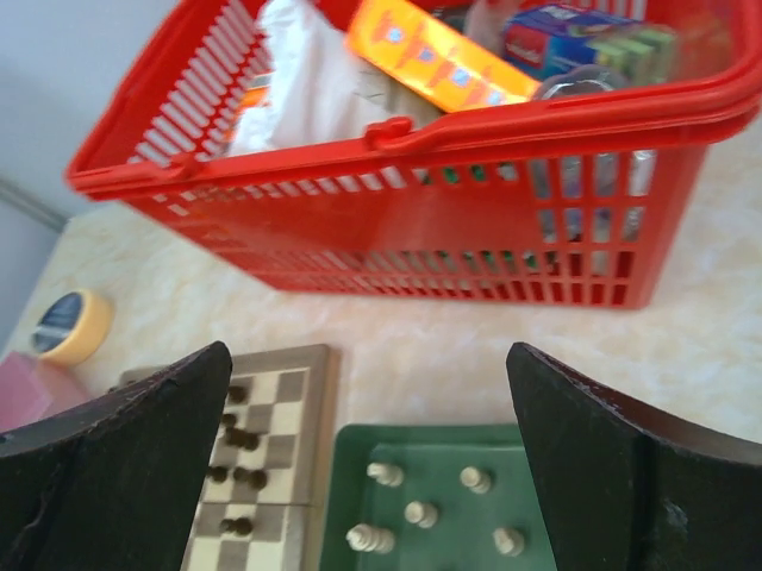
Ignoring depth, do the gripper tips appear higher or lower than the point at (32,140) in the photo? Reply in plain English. In the photo, the gripper tips appear lower than the point at (32,140).
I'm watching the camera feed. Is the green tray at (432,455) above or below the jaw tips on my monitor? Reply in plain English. In the 2D image, the green tray at (432,455) is below the jaw tips.
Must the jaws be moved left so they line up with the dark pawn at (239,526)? yes
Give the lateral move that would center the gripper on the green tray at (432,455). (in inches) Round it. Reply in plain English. Measured sideways from the fingers, the position of the green tray at (432,455) is 2 inches to the right.
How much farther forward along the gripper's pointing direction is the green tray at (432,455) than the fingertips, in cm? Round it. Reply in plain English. Ignoring sideways offset, the green tray at (432,455) is ahead of the fingertips along the approach axis by 6 centimeters.
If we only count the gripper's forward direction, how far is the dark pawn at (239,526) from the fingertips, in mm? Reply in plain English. The forward offset of the dark pawn at (239,526) from the gripper's fingertips along the tool axis is 16 millimeters.
